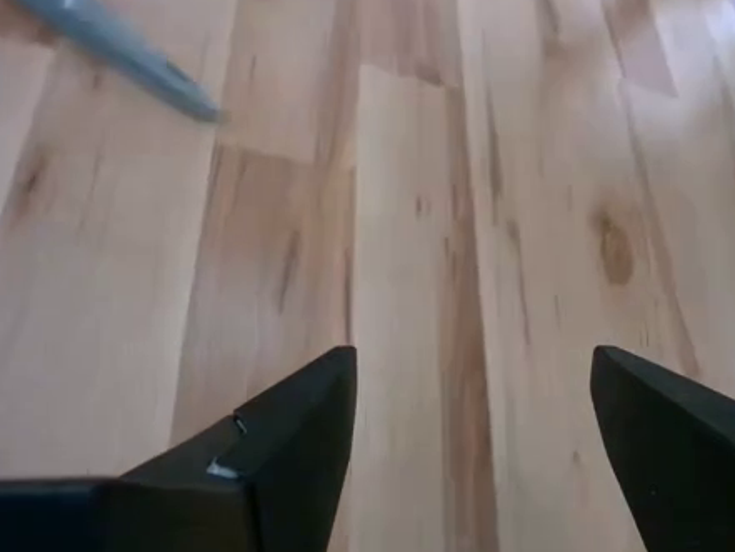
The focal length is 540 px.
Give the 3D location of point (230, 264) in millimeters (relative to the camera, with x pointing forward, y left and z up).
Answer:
(154, 37, 3)

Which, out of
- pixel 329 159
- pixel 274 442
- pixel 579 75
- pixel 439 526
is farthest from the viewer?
pixel 579 75

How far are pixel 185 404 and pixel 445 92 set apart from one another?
0.479 ft

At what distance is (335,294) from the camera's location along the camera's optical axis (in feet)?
0.529

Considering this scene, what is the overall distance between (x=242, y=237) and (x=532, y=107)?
0.454 feet

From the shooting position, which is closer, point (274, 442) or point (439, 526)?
point (274, 442)

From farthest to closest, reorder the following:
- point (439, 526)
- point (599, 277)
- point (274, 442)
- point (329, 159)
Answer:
1. point (599, 277)
2. point (329, 159)
3. point (439, 526)
4. point (274, 442)

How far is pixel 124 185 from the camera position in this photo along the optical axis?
0.153m

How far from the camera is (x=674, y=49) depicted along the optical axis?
11.33 inches

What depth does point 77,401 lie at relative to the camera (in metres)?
0.130

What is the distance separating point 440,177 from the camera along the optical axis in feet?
0.630

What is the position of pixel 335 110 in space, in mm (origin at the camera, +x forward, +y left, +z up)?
(187, 10, 56)

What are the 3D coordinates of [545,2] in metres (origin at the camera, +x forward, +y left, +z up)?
(0.259, -0.089, 0.136)

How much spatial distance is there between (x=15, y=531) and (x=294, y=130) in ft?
0.508

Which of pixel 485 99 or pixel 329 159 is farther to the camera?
pixel 485 99

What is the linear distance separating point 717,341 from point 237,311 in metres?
0.191

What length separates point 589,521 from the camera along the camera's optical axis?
0.159 m

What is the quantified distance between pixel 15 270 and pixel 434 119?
5.42 inches

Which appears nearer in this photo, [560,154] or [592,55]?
[560,154]

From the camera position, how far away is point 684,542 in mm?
71

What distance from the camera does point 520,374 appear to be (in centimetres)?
17.1

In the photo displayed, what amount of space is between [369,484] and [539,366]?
0.069 meters

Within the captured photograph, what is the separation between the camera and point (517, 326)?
178mm
